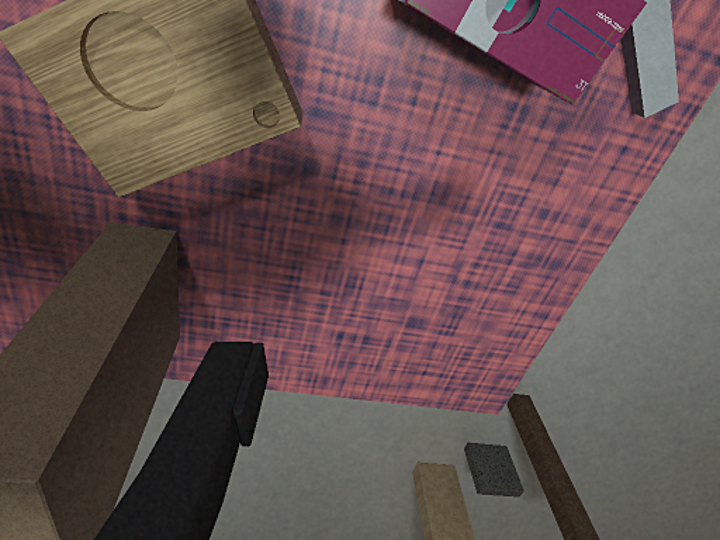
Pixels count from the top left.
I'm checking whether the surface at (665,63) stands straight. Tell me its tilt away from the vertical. 90°.
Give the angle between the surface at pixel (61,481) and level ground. 90°.
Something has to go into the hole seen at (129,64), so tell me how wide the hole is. 4.2 cm.
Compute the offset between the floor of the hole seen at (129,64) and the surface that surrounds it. 0.6 cm.
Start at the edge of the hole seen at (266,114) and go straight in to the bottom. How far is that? 0.5 cm.
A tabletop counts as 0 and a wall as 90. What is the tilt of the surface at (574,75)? 0°.
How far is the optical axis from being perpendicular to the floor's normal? 55°.
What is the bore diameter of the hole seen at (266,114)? 1.3 cm.
